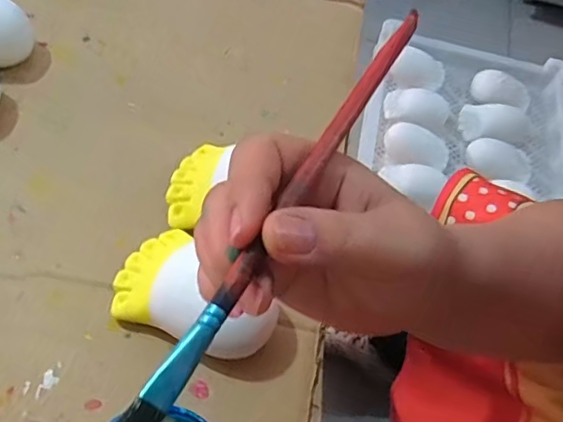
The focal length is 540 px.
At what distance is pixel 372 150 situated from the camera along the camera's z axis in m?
1.019

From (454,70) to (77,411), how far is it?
1046 mm

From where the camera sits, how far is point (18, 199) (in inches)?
17.45

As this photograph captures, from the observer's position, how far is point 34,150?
0.478 m

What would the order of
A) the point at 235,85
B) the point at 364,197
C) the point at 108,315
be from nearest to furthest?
1. the point at 364,197
2. the point at 108,315
3. the point at 235,85

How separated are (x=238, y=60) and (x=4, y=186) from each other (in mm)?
263

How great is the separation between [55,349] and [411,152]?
30.20 inches

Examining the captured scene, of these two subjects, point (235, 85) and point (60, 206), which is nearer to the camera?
point (60, 206)

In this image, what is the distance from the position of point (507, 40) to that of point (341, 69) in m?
1.138

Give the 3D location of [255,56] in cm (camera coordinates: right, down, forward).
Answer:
(-2.8, -15.9, 57.2)

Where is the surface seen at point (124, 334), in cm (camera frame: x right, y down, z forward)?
(-11.6, 9.2, 38.6)

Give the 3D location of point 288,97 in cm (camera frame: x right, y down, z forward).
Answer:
(0.6, -11.2, 55.0)

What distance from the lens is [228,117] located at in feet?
1.702

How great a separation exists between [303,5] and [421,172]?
1.428 feet

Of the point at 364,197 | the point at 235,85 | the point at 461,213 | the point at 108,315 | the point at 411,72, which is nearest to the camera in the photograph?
the point at 364,197

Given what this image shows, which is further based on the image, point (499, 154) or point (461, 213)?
point (499, 154)

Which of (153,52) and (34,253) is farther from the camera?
(153,52)

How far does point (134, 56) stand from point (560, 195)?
823 millimetres

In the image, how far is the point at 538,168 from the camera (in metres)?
1.037

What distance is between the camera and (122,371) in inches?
14.50

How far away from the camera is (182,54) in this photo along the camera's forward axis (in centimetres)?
56.1

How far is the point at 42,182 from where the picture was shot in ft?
1.503

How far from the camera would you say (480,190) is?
0.437 meters
